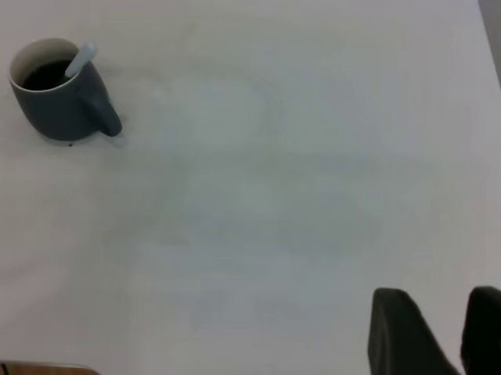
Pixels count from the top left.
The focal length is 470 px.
The real width of the cup is roughly 9 centimeters.
